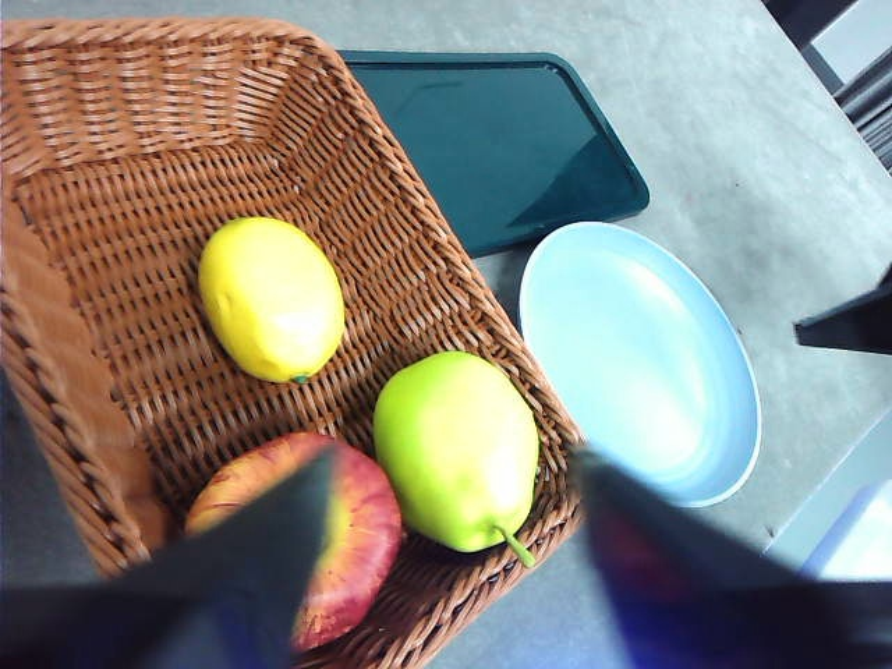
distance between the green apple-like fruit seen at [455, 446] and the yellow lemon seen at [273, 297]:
9.5 centimetres
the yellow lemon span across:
5.6 centimetres
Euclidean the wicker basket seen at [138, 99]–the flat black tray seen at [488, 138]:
23.8 centimetres
